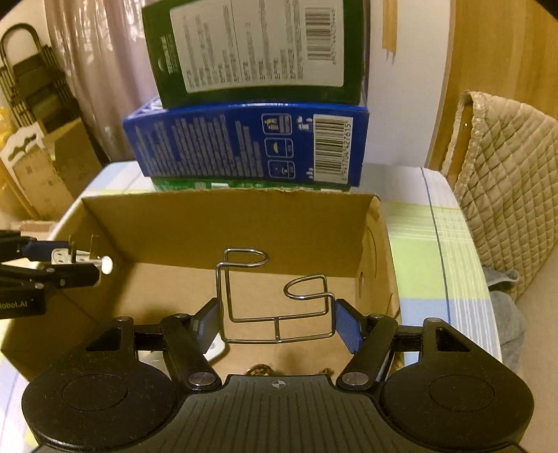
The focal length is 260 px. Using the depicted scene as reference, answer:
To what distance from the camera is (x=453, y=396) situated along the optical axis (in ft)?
0.14

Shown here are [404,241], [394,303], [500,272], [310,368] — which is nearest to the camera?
[394,303]

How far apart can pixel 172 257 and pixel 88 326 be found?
0.496 ft

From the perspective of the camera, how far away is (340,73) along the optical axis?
0.18 metres

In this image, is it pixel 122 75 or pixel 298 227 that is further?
pixel 122 75

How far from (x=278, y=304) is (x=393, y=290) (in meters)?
0.16

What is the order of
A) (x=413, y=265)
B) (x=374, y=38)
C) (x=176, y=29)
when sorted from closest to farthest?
1. (x=176, y=29)
2. (x=413, y=265)
3. (x=374, y=38)

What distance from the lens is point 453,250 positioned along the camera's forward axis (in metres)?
0.31

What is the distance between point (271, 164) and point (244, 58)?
4.49 inches

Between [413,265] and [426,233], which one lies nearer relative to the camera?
[413,265]

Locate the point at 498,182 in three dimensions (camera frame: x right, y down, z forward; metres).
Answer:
(0.405, -0.107, 0.344)

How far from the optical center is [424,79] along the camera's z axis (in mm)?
391

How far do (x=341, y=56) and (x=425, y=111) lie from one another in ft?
1.20

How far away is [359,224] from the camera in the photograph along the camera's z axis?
0.763 ft

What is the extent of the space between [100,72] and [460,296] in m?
1.83

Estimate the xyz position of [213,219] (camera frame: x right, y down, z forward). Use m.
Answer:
(-0.064, -0.021, 0.252)

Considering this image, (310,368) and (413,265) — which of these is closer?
(310,368)

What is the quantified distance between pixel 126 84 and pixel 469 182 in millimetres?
1623

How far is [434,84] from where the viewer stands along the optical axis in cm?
35.4

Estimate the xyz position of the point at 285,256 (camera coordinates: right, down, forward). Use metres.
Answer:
(0.008, 0.017, 0.285)

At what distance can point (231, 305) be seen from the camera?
0.28 metres

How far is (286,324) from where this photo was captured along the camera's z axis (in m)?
0.27

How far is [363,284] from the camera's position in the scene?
0.25 metres
